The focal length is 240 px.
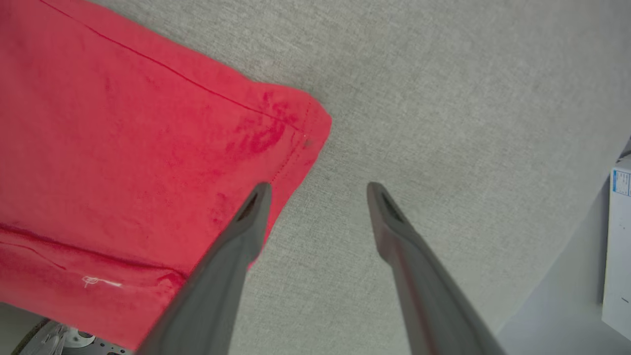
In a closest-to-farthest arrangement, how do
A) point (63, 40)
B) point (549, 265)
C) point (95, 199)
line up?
1. point (63, 40)
2. point (95, 199)
3. point (549, 265)

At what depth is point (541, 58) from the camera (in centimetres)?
17.2

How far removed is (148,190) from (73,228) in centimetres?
6.3

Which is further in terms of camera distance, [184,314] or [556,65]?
[556,65]

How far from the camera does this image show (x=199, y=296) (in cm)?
5.9

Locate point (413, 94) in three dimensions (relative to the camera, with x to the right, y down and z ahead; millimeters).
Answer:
(67, -54, 162)

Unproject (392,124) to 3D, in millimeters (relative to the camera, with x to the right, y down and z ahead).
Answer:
(54, -35, 165)

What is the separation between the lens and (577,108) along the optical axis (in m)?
0.189

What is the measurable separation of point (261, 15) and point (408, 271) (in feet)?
0.493

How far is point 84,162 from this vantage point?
146 millimetres

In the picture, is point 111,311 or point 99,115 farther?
point 111,311

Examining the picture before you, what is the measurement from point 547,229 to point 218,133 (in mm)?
301

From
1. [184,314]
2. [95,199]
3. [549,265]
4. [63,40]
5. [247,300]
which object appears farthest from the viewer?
[549,265]

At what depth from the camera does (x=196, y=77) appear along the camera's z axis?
5.45 inches

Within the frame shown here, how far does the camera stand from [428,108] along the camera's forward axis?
16.6 centimetres

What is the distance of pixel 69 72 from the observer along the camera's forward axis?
0.131m

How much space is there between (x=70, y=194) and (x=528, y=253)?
379mm

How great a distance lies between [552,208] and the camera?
0.215m

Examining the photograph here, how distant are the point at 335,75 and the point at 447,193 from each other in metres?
0.124

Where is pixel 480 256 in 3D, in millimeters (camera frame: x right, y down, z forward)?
(150, 73, 213)

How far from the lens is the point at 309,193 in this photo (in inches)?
6.68

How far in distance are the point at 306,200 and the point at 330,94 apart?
73 mm
